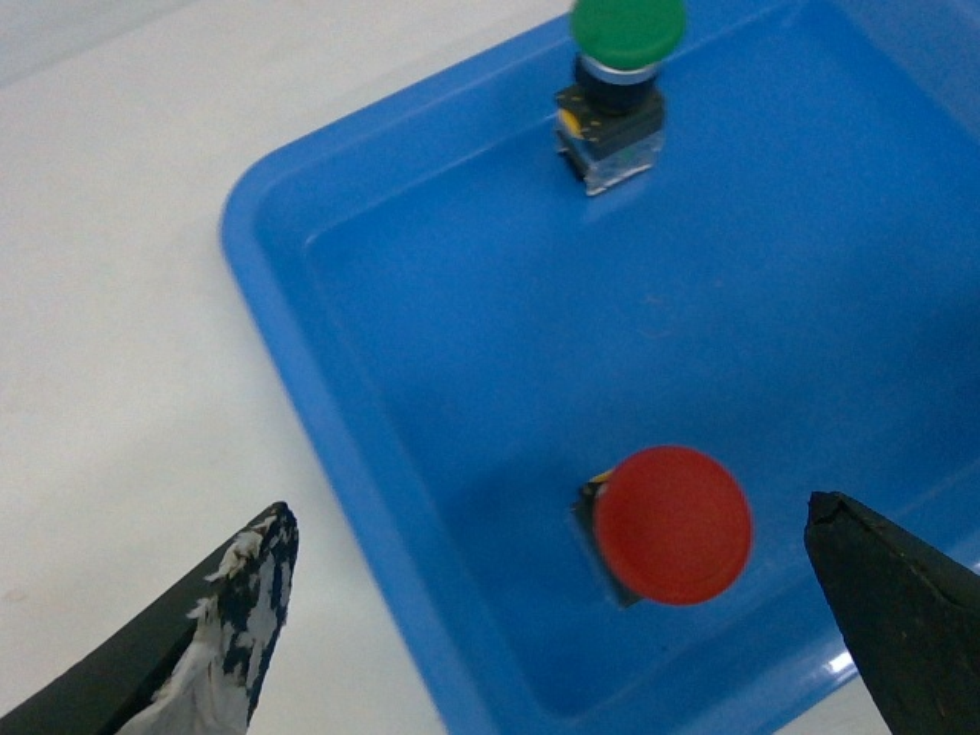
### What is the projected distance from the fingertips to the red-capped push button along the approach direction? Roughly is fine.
3 cm

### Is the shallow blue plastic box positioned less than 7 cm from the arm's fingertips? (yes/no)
no

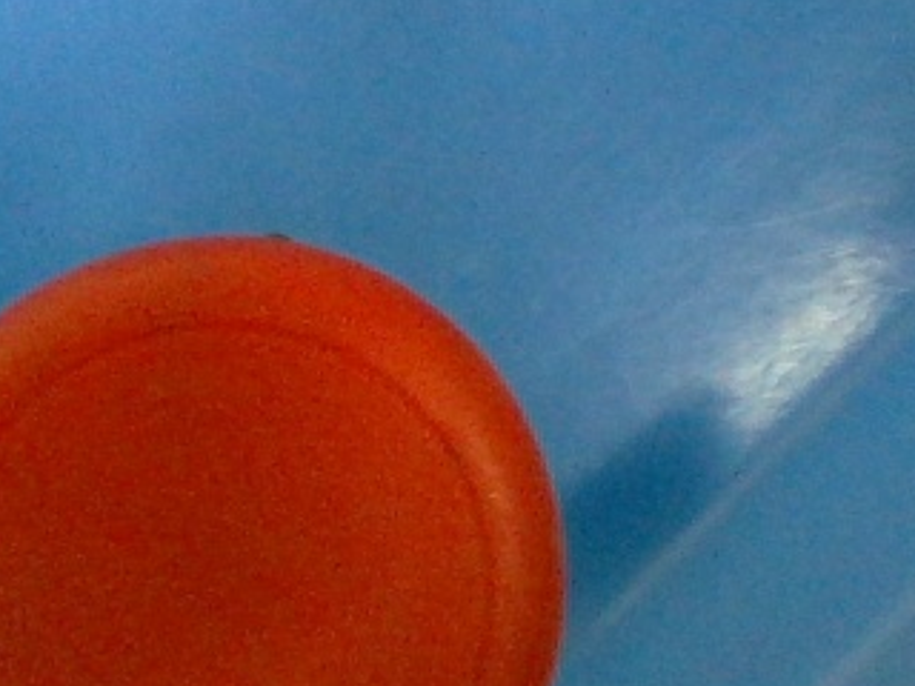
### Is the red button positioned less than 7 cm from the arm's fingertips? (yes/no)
yes

